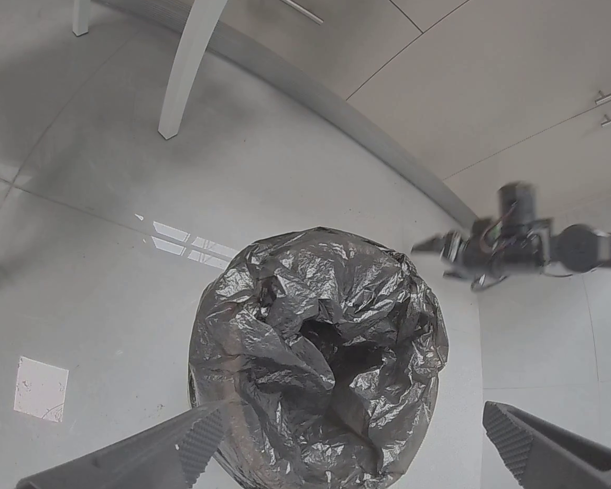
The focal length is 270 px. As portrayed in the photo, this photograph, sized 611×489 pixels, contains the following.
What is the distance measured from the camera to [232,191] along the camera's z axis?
1.596ft

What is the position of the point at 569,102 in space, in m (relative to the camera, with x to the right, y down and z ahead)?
(0.572, -0.346, 0.400)

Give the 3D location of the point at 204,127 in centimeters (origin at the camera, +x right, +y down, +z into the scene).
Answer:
(-19.5, -22.3, 49.5)

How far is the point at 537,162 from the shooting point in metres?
0.571

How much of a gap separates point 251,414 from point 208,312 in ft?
0.229

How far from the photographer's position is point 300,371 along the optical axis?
177 millimetres

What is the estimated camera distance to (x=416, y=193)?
2.820 feet

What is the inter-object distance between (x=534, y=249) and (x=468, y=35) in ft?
1.360

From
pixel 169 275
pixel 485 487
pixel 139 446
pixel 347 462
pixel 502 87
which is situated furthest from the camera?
pixel 485 487

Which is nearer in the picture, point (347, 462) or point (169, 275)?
point (347, 462)

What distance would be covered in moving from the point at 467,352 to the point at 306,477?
83.6 cm

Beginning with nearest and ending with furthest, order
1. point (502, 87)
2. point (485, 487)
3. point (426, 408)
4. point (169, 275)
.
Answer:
point (426, 408) < point (169, 275) < point (502, 87) < point (485, 487)

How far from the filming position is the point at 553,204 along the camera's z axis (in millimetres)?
680

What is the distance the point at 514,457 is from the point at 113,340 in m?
0.416

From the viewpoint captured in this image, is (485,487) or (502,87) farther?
(485,487)

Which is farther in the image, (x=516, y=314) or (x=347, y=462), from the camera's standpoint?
(x=516, y=314)

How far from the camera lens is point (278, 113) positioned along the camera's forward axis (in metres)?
0.615

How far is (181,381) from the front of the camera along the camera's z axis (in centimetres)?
33.9

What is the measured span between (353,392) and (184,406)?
250mm

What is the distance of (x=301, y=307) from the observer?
16.9 cm

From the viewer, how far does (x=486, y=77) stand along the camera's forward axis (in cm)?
43.9

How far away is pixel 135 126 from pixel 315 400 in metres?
0.498

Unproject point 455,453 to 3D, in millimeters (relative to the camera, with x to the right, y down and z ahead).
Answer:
(421, 608, 571)
